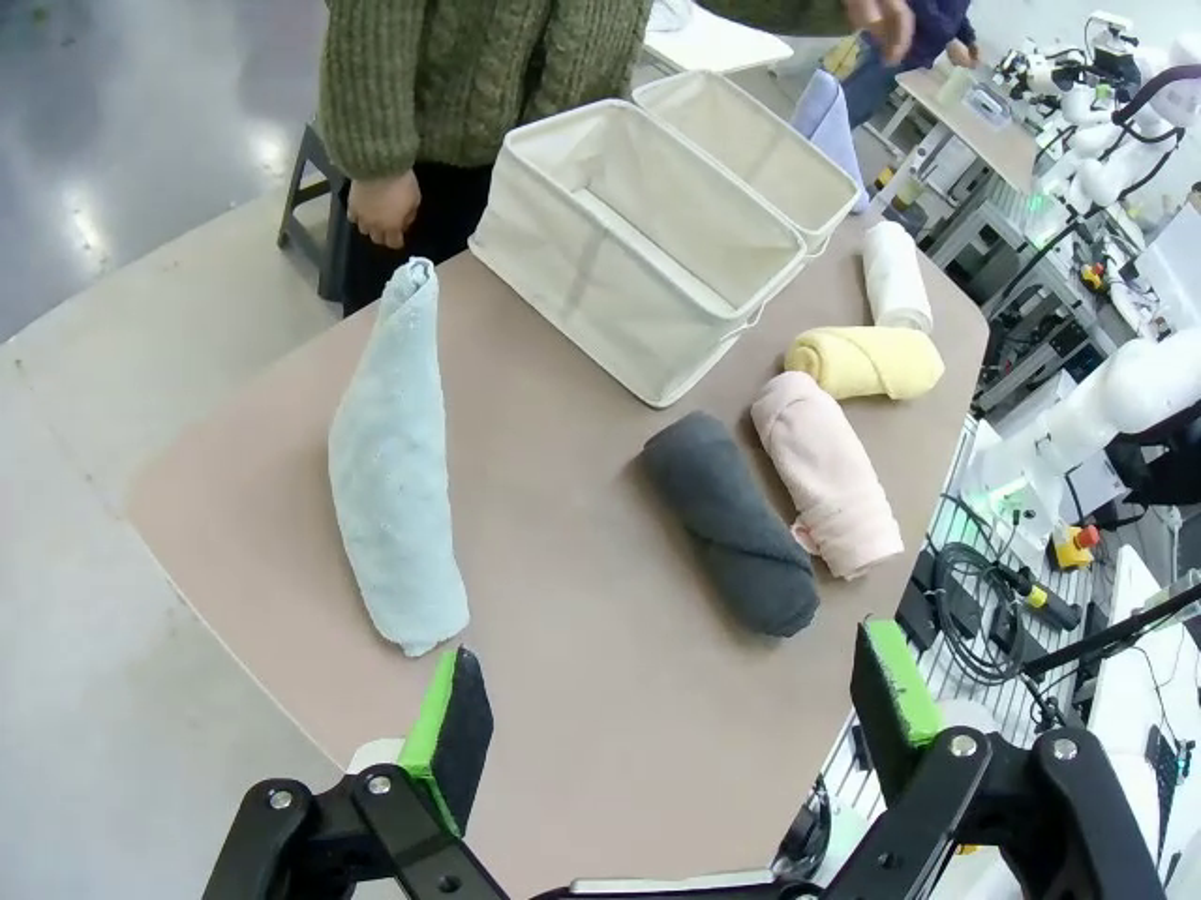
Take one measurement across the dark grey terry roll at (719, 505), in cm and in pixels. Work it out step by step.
Actual size ≈ 20.7 cm
Opposite edges: (668, 426), (800, 629)
Apparent size = √((800 - 668)² + (629 - 426)²) = 242 px
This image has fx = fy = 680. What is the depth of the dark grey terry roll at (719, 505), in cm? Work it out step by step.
Distance from the camera = focal length × actual size / apparent size = 680 × 20.7 / 242 = 58.2 cm
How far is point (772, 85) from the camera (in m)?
3.526
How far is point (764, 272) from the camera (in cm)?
73.8
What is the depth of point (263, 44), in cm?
210.0
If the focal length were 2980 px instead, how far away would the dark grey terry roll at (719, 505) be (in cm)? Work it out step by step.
Distance from the camera = focal length × actual size / apparent size = 2980 × 20.7 / 242 = 254.9 cm
